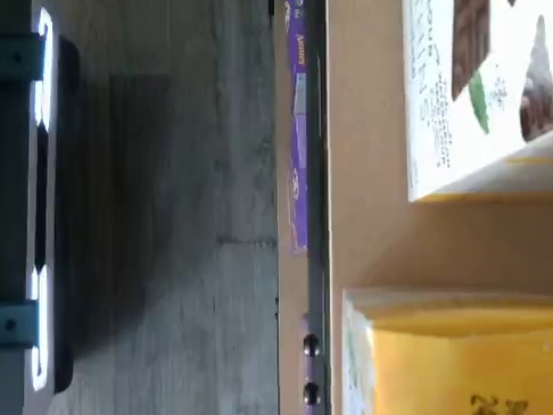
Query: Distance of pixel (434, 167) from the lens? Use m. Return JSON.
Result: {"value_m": 0.212}
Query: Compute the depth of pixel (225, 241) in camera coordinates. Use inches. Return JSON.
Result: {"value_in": 38.4}
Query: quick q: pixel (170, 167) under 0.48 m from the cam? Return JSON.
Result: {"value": false}
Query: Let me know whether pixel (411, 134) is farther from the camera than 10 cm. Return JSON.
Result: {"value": true}
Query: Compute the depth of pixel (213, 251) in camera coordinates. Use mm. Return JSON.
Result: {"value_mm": 973}
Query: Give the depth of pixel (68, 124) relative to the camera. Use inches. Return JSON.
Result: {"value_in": 35.1}
